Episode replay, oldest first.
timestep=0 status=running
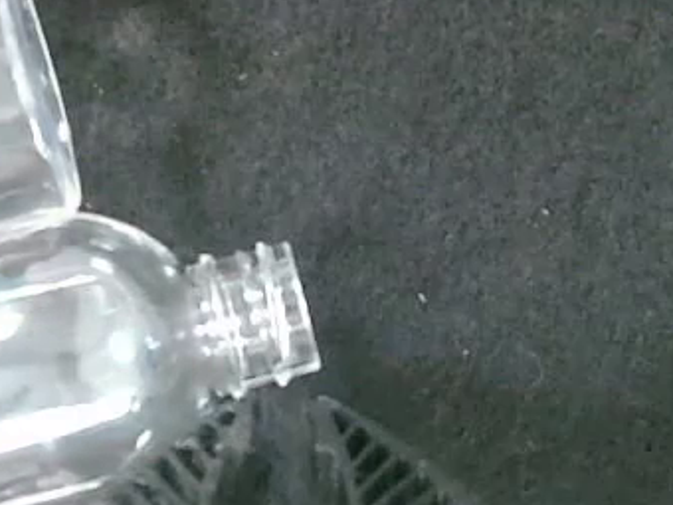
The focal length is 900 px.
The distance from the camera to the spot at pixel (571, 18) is 6.0 in.
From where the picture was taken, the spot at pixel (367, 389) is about 5.8 in away.
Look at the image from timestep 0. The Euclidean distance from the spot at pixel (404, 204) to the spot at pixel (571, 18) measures 1.7 in.
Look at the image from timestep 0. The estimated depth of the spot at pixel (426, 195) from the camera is 6.0 in.
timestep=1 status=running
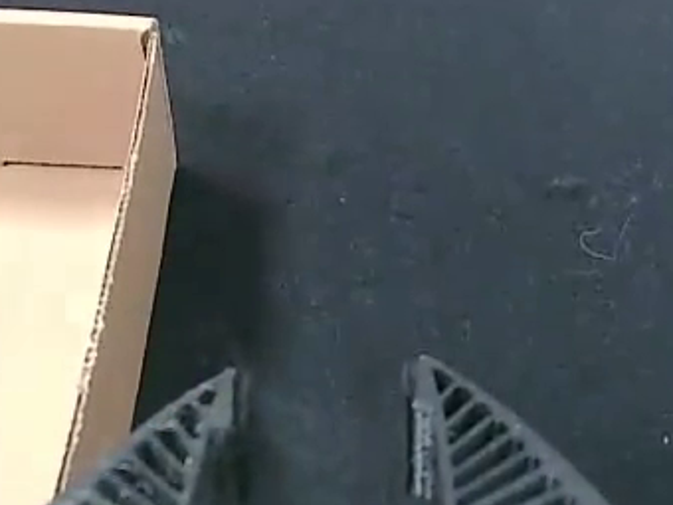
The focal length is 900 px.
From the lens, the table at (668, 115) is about 11.2 in away.
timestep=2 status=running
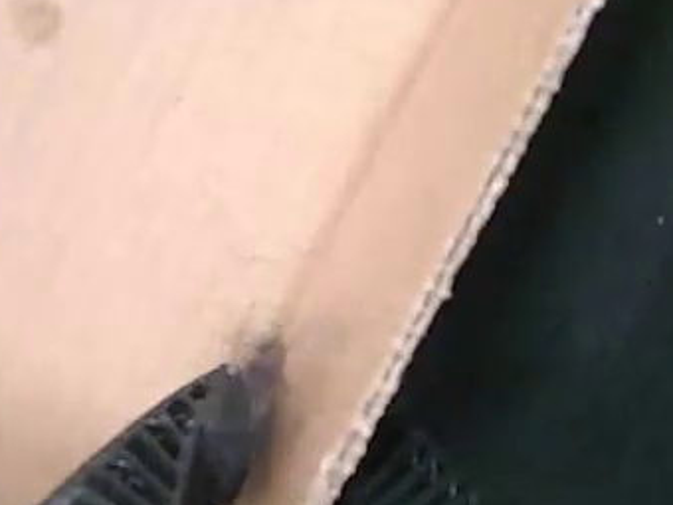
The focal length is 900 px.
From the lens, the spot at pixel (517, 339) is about 5.4 in away.
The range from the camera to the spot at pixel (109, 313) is 5.2 in.
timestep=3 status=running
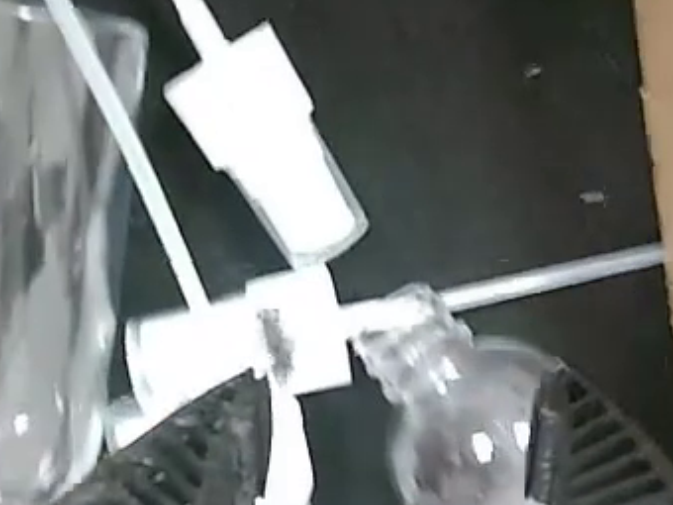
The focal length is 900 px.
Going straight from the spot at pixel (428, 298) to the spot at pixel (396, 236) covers 0.6 in.
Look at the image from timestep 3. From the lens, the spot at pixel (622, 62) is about 7.1 in away.
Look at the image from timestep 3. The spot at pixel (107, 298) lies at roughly 7.2 in from the camera.
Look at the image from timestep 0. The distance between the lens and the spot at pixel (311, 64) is 6.1 in.
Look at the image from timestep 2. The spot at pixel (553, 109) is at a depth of 5.3 in.
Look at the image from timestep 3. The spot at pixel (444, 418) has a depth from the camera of 7.1 in.
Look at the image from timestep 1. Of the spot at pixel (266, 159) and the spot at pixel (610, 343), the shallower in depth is the spot at pixel (610, 343).
